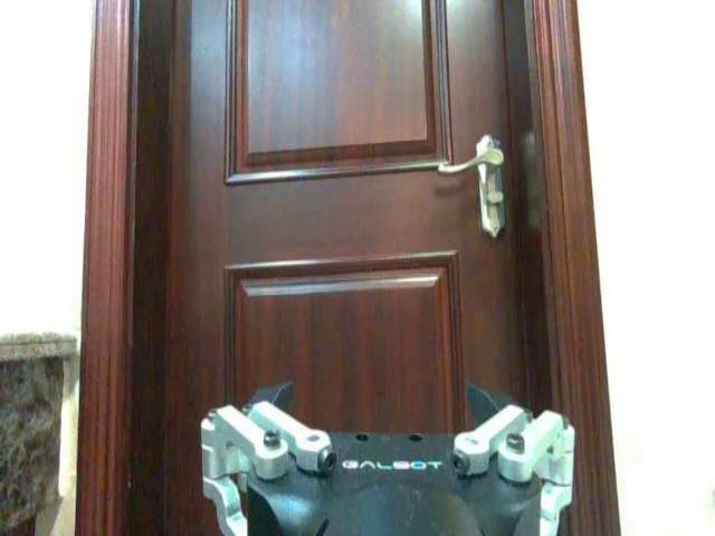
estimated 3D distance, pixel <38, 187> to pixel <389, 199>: 0.615 m
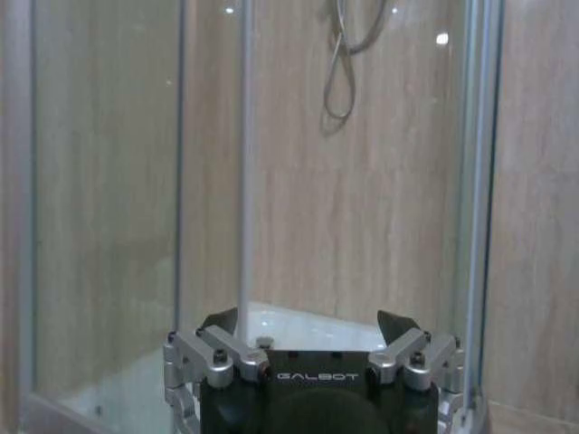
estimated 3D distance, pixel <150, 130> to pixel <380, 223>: 0.845 m
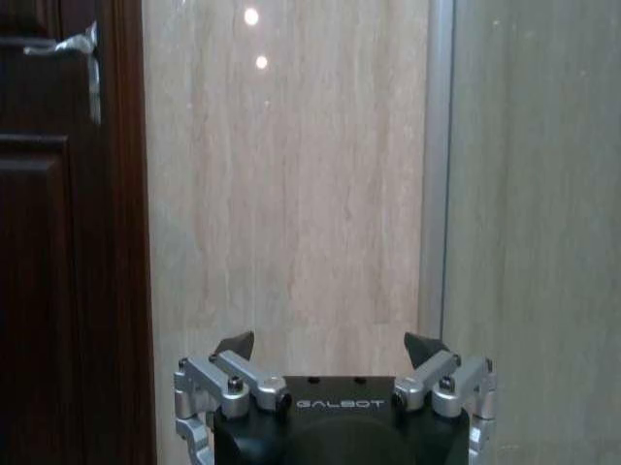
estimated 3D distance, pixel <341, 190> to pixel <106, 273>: 0.491 m
